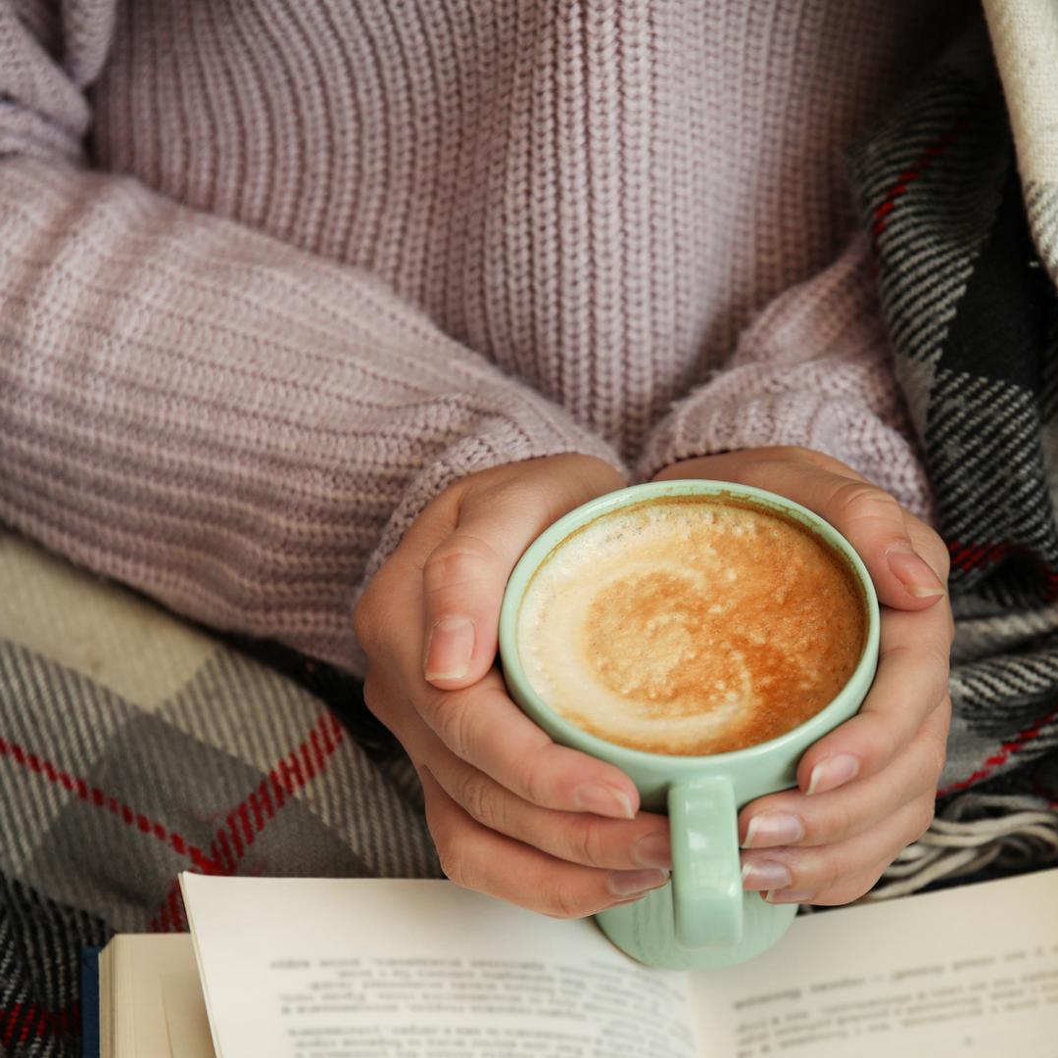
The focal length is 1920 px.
The mint green mug at 691,782 and the open book at 785,998: which is further from the camera?
Options: the open book | the mint green mug
the open book
What's the as-the-crow-flies distance from the open book at 785,998 to the mint green mug at 691,782?
Options: 10.3 cm | 15.8 cm | 6.8 cm | 24.0 cm
10.3 cm
What is the true length of the mint green mug at 691,782, not its size in pixels?
Options: 10.3 cm | 29.3 cm | 17.3 cm | 49.5 cm
10.3 cm
